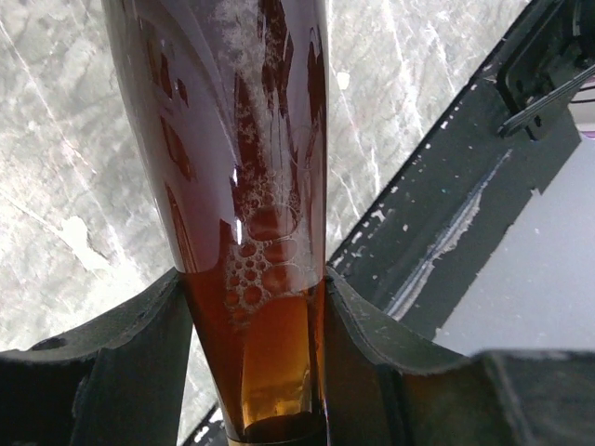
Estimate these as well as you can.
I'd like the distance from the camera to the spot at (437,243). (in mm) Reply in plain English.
Its depth is about 305 millimeters.
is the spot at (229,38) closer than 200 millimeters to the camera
yes
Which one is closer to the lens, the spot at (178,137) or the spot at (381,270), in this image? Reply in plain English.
The nearer one is the spot at (178,137).
